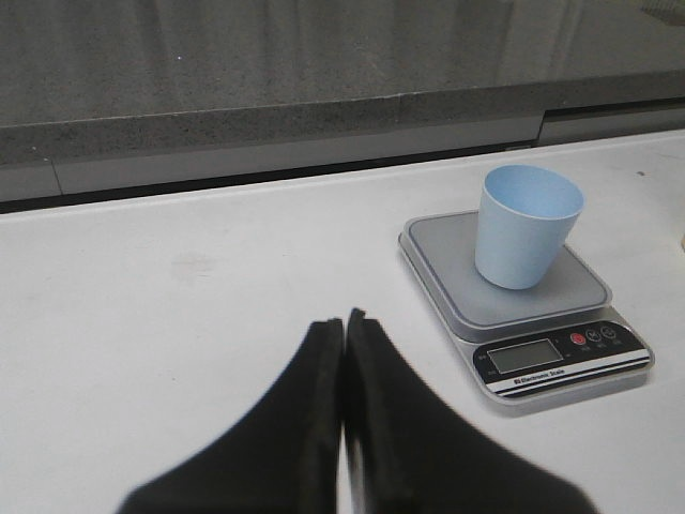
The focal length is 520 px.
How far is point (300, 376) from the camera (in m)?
0.092
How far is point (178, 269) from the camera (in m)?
0.492
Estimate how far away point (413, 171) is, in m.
0.649
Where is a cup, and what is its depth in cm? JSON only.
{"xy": [531, 206], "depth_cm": 44.2}
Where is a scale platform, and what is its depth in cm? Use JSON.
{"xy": [546, 345], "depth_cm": 41.1}
